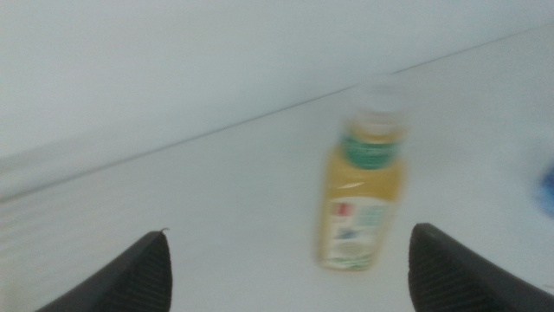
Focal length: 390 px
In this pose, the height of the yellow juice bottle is 201 mm.
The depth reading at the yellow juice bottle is 277 mm.
